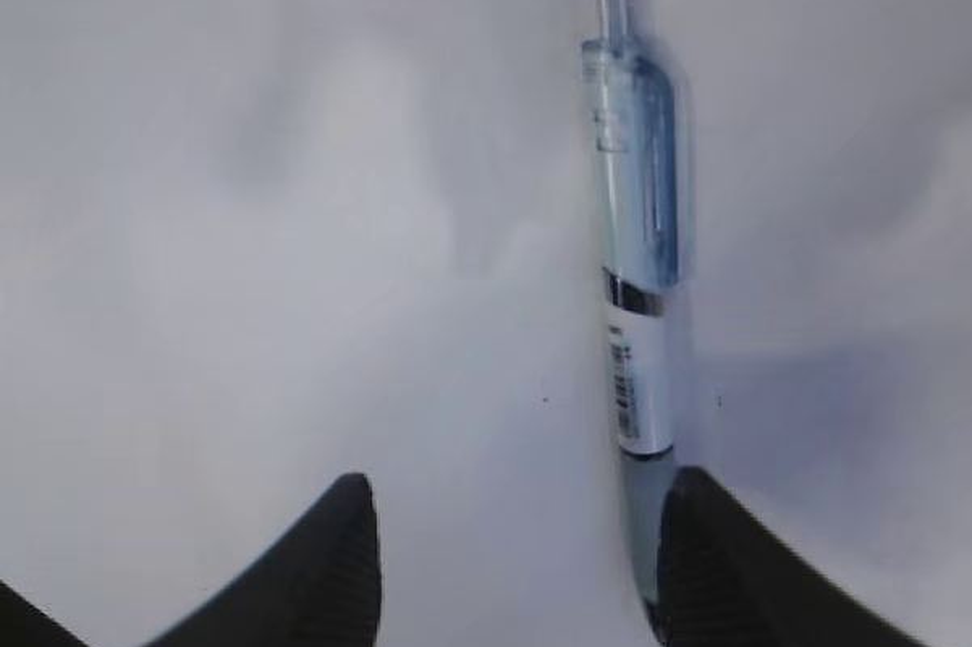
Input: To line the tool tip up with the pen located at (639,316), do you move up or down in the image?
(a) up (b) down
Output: (a)
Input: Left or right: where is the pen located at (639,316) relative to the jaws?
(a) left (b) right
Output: (b)
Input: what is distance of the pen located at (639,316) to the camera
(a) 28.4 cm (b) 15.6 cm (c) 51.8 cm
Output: (b)
